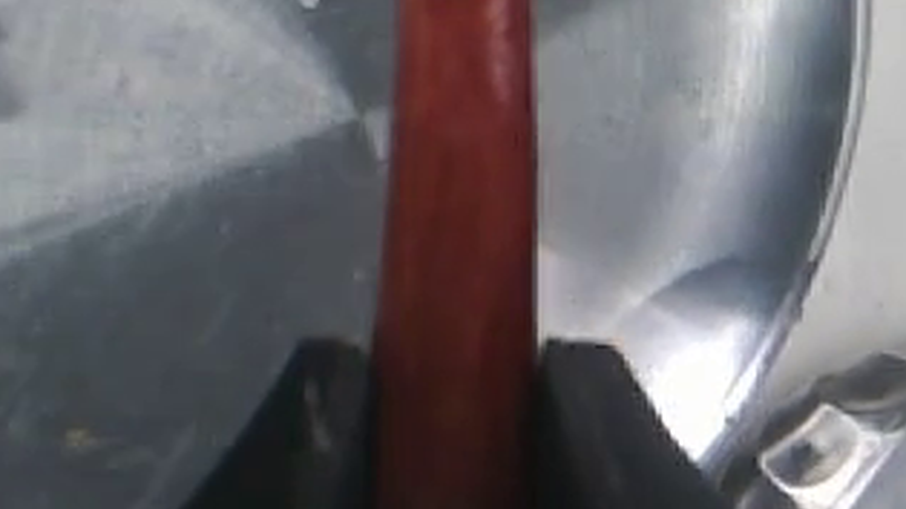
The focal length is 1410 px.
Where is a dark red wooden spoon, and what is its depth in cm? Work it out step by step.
Position in the image: (453, 337)
Opposite edges: (399, 40), (532, 42)
Apparent size = sqrt((532 - 399)**2 + (42 - 40)**2) = 133 px
Real size ~ 1.0 cm
Distance from the camera = focal length * real size / apparent size = 1410 * 1.0 / 133 = 10.6 cm
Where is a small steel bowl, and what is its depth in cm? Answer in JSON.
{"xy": [855, 475], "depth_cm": 24.6}
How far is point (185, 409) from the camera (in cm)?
22.1
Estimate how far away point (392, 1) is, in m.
0.226
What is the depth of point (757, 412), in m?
0.288
